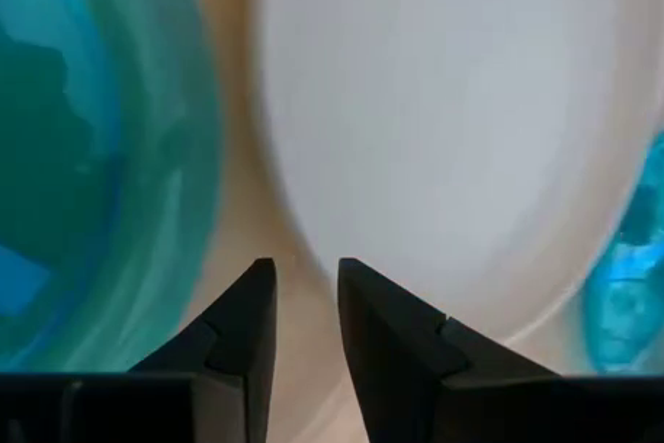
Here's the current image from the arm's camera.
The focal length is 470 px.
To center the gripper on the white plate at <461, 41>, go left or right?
Right for the white plate at <461, 41>.

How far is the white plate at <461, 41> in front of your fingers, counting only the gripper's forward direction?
Roughly 0.070 m.

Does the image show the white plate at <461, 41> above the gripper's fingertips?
Yes.

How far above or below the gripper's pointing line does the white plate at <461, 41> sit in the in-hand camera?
Should be 0.049 m up.

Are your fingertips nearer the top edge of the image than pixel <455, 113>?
No.

